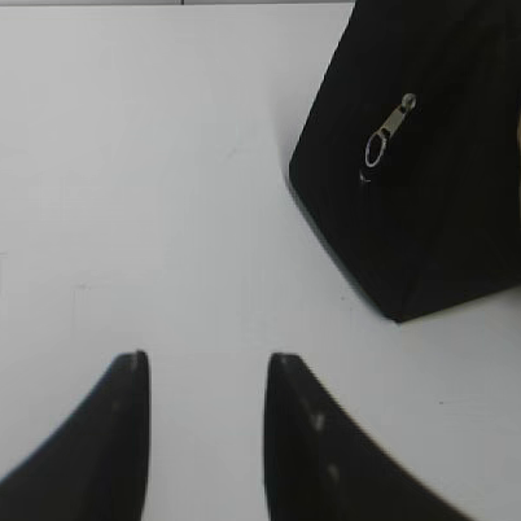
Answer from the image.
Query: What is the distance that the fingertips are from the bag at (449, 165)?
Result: Around 26.6 centimeters to the bag at (449, 165).
